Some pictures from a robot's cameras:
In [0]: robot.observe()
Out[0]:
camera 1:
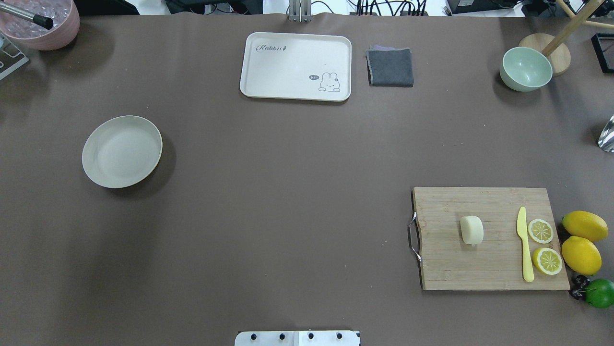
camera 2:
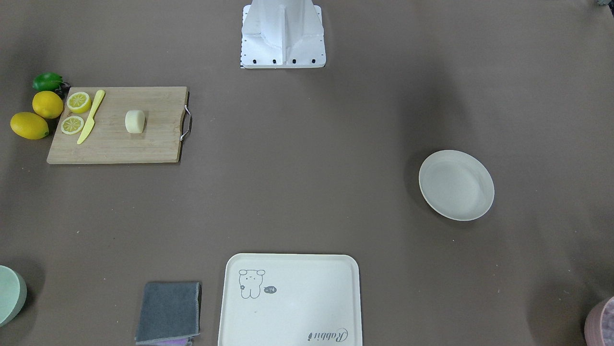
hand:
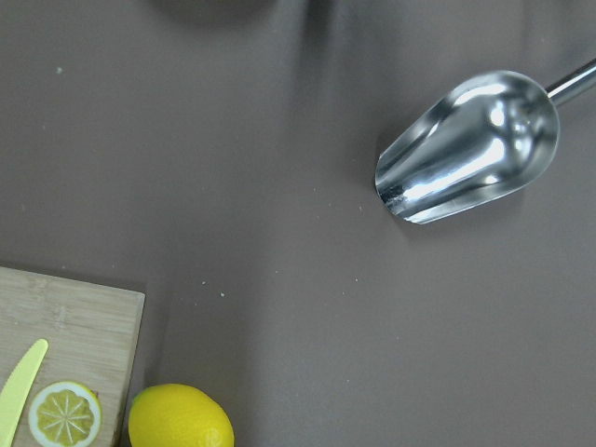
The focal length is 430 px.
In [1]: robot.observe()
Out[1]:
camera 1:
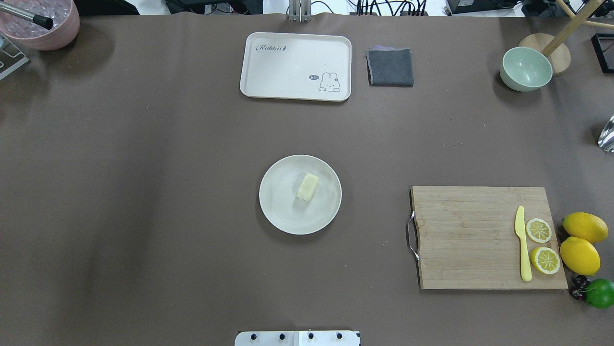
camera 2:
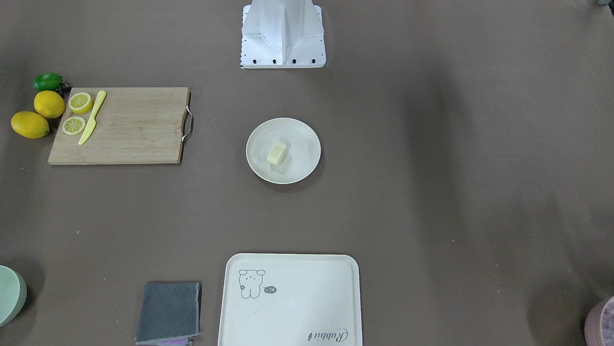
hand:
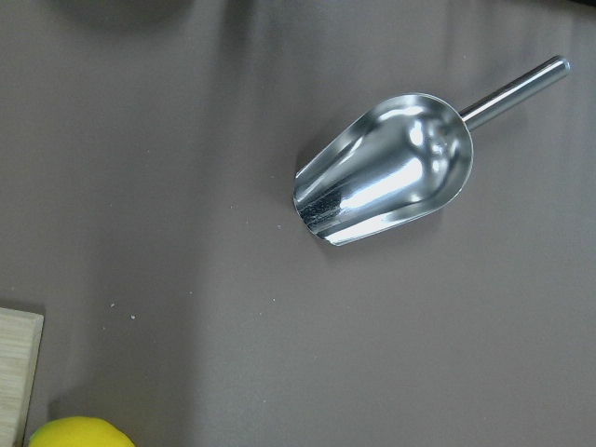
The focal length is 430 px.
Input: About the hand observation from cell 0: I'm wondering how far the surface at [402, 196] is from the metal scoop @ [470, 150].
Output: Best guess: 6.8 cm.
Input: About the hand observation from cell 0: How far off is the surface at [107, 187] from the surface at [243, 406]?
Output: I'd say 23.0 cm.
